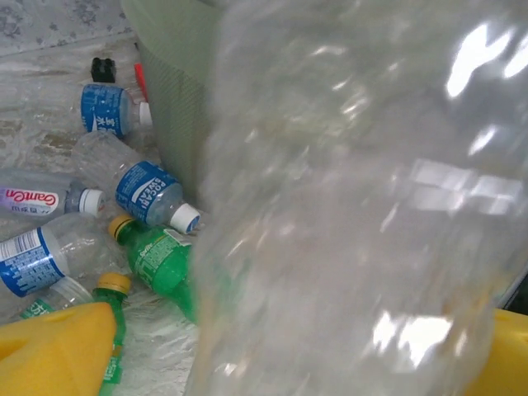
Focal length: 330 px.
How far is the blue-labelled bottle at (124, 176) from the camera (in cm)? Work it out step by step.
Real span ≈ 16.5 cm
Opposite edges: (76, 143), (196, 225)
Span in pixels = √((196 − 76)² + (225 − 143)²) = 145 px
Distance from the camera = focal length × real span / span in pixels = 330 × 16.5 / 145 = 37.6 cm
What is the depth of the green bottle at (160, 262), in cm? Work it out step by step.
Real span ≈ 5.9 cm
Opposite edges: (144, 282), (182, 235)
Span in pixels = √((182 − 144)² + (282 − 235)²) = 60 px
Distance from the camera = focal length × real span / span in pixels = 330 × 5.9 / 60 = 32.5 cm
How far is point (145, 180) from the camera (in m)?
0.356
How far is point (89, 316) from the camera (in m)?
0.082
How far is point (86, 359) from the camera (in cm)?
8.1
